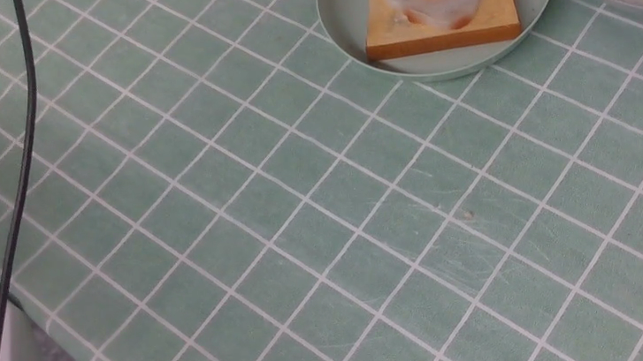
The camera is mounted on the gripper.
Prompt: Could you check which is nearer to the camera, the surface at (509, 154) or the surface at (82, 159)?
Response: surface at (509, 154)

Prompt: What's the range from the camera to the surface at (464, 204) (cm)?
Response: 52.7

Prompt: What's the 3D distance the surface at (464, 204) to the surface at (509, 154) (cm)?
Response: 4.7

